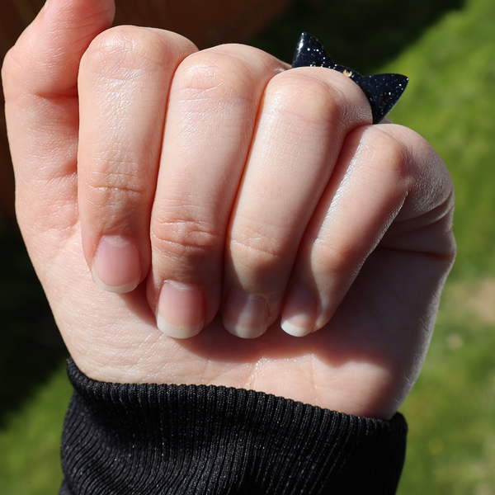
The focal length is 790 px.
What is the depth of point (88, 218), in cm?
15.7
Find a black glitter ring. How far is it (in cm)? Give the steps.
Position in the image: (369, 84)
Edges: (297, 45), (398, 100)
Apparent size = √((398 - 297)² + (100 - 45)²) = 115 px
Physical size ≈ 2.4 cm
Distance from the camera = focal length · physical size / apparent size = 790 · 2.4 / 115 = 16.5 cm
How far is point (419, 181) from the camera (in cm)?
16.4
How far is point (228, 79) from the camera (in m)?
0.153
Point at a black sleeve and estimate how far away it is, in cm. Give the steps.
Position in the image: (220, 444)
Edges: (64, 434), (403, 456)
Apparent size = √((403 - 64)² + (456 - 434)²) = 340 px
Physical size ≈ 7.2 cm
Distance from the camera = focal length · physical size / apparent size = 790 · 7.2 / 340 = 16.7 cm
